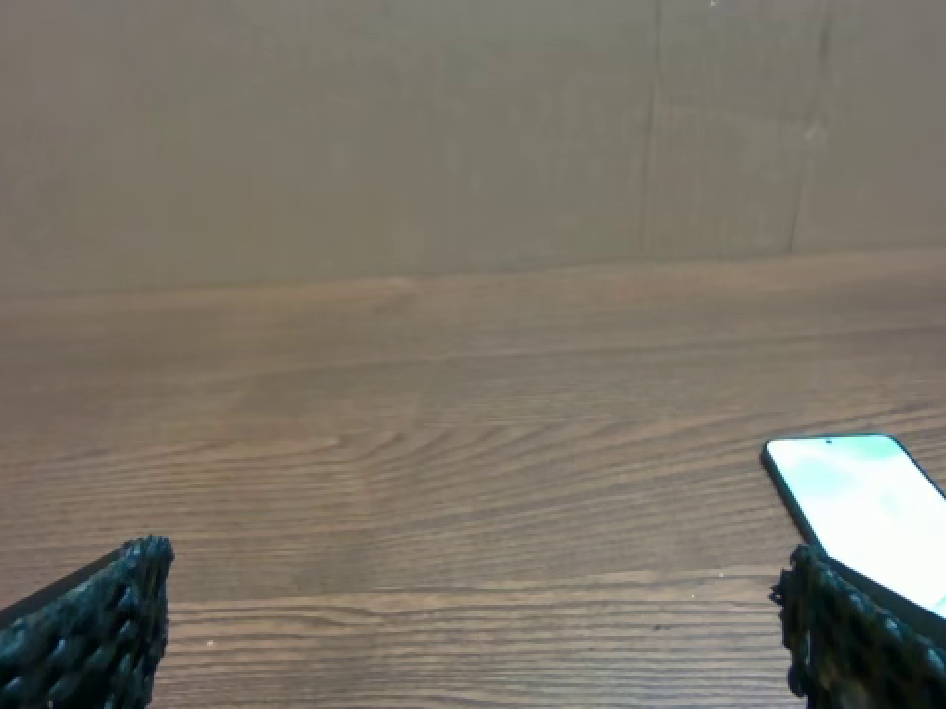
**Question:** Say whether the arm needs to shift left or right to align with the phone.
**Answer:** Right, no doubt.

**Question:** Give the along-axis distance from the fingertip plane to the phone. Roughly is fine.
**Answer:** Around 18cm to go.

